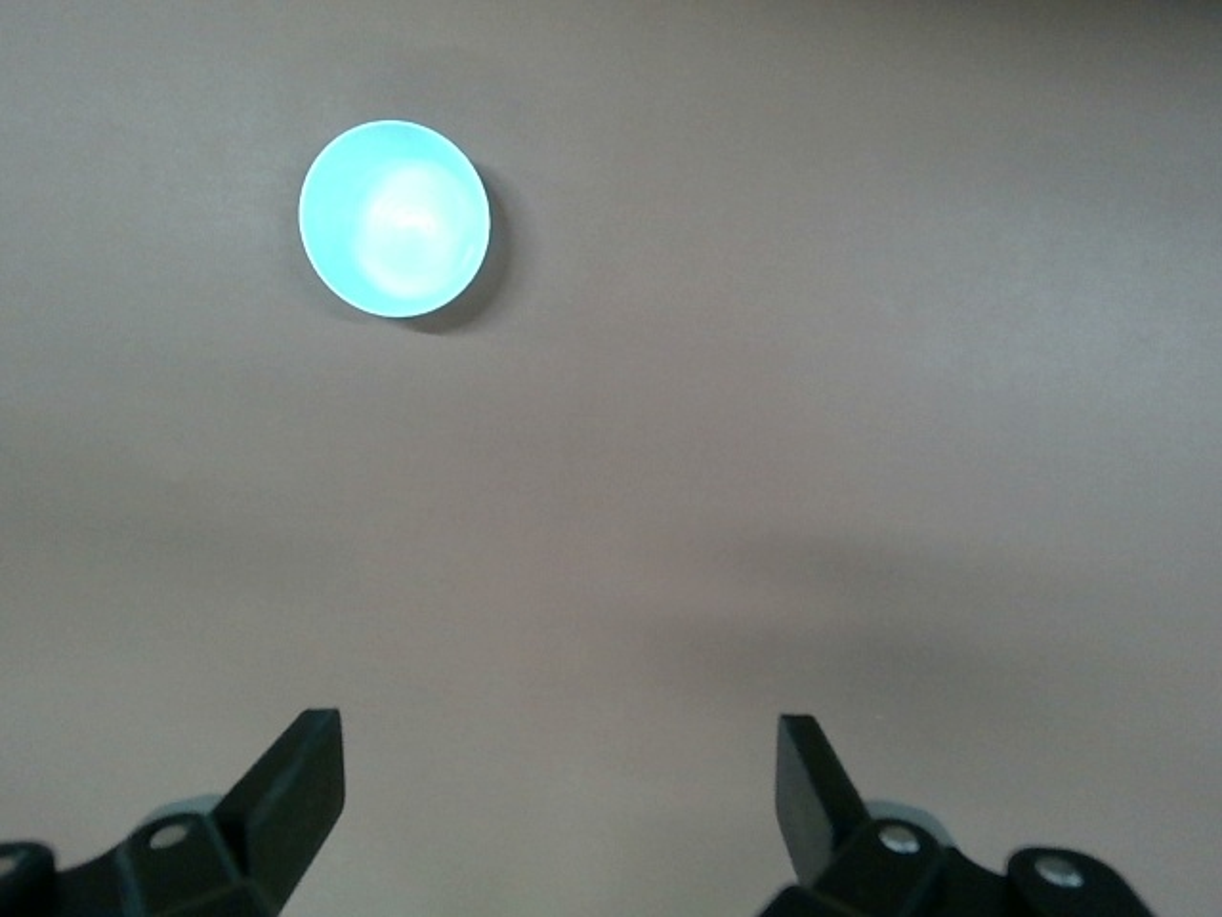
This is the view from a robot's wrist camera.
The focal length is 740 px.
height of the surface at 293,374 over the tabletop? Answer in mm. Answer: 0 millimeters.
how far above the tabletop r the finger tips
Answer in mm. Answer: 377 millimeters.
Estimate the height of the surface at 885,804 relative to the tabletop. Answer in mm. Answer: 16 millimeters.
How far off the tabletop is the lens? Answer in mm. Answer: 528 millimeters.
